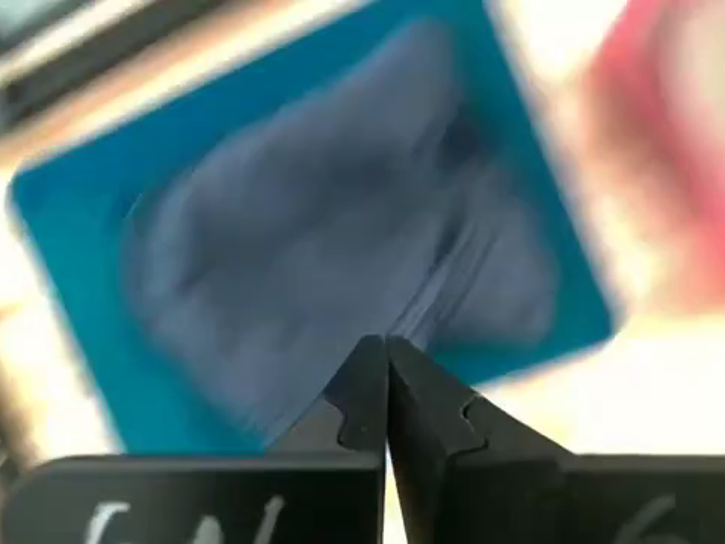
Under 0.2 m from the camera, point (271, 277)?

no

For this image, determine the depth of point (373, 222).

26.1 cm

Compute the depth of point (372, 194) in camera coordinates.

25.9 cm

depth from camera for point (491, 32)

24.3 cm

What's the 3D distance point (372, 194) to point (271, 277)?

7.1 cm

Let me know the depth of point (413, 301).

25.7 cm

